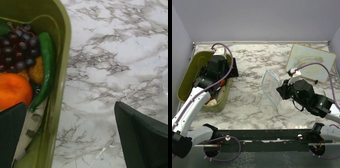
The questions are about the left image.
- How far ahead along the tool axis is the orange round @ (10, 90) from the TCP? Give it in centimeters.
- approx. 7.3 cm
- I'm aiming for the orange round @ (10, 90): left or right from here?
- left
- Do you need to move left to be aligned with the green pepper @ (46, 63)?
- yes
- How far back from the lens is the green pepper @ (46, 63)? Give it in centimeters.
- approx. 28.6 cm
